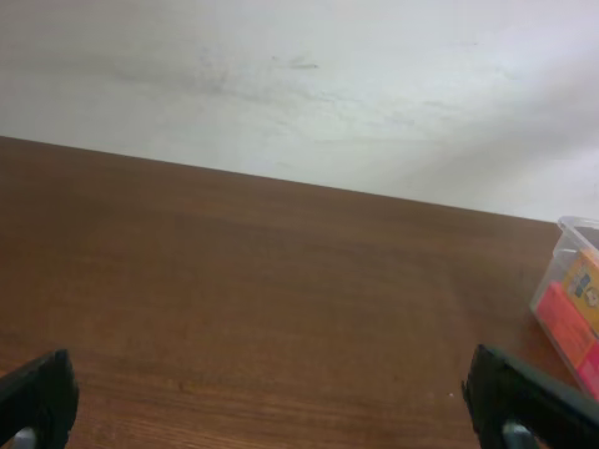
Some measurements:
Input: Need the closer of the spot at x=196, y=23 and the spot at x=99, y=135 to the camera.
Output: the spot at x=196, y=23
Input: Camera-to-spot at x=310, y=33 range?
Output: That's 53.7 centimetres.
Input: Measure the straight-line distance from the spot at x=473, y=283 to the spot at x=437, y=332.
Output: Around 10.8 centimetres, point to point.
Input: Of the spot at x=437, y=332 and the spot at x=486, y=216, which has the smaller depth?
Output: Pretty sure it's the spot at x=437, y=332.
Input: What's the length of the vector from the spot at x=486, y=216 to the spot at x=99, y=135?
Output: About 61.2 centimetres apart.
